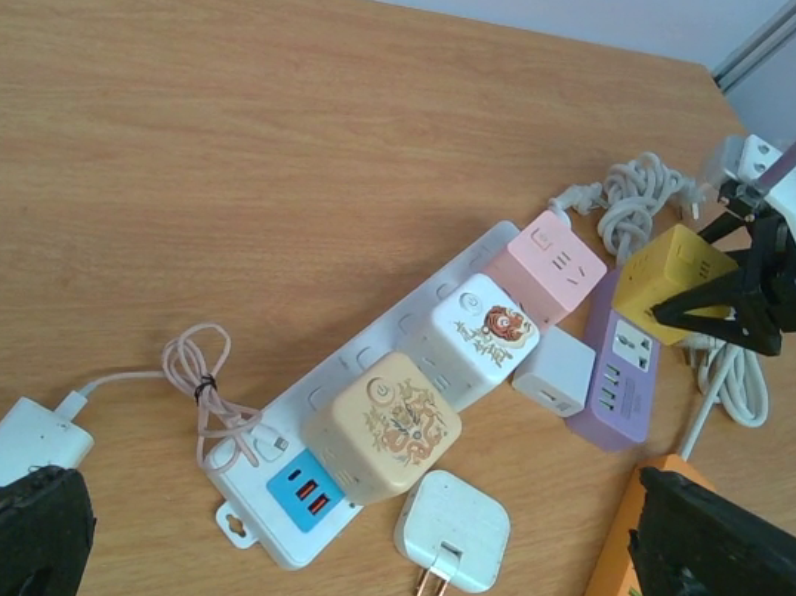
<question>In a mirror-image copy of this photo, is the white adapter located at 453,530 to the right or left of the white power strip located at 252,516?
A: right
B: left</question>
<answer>B</answer>
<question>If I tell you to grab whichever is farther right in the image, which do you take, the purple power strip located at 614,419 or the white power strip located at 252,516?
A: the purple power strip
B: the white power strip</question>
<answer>A</answer>
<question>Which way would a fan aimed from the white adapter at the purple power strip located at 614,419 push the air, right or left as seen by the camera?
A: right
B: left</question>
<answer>A</answer>
